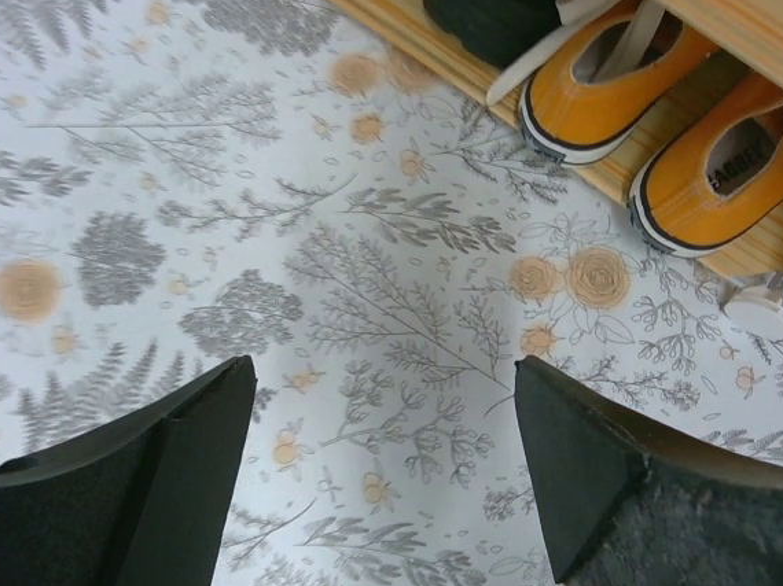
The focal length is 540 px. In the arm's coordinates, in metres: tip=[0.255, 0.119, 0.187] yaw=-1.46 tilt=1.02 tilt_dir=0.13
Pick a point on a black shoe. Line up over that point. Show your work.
Black shoe: pixel (497, 6)
Going straight down, the gripper lands at: (394, 374)
Error right in the image ≈ 0.058 m
Error up in the image ≈ 0.197 m
Image right, in the arm's axes = (cos(yaw), sin(yaw)) = (cos(-1.46), sin(-1.46)) = (0.111, -0.994)
Image up, in the arm's axes = (-sin(yaw), cos(yaw)) = (0.994, 0.111)
Move = error right × image right + error up × image up = 0.058 × (0.111, -0.994) + 0.197 × (0.994, 0.111) = (0.202, -0.036) m
Target = tip + move = (0.255, 0.119) + (0.202, -0.036) = (0.457, 0.083) m
Distance to move = √(0.202² + (-0.036)²) = 0.205 m
Lined up to begin with (within 0.02 m)? 0.205 ≥ 0.02, so no
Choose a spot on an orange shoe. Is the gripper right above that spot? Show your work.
Orange shoe: pixel (715, 180)
Going straight down, the gripper lands at: (394, 374)
Error right in the image ≈ 0.165 m
Error up in the image ≈ 0.096 m
Image right, in the arm's axes = (cos(yaw), sin(yaw)) = (cos(-1.46), sin(-1.46)) = (0.111, -0.994)
Image up, in the arm's axes = (-sin(yaw), cos(yaw)) = (0.994, 0.111)
Move = error right × image right + error up × image up = 0.165 × (0.111, -0.994) + 0.096 × (0.994, 0.111) = (0.114, -0.153) m
Target = tip + move = (0.255, 0.119) + (0.114, -0.153) = (0.369, -0.034) m
Distance to move = √(0.114² + (-0.153)²) = 0.191 m
Lined up (within 0.02 m)? 0.191 ≥ 0.02, so no
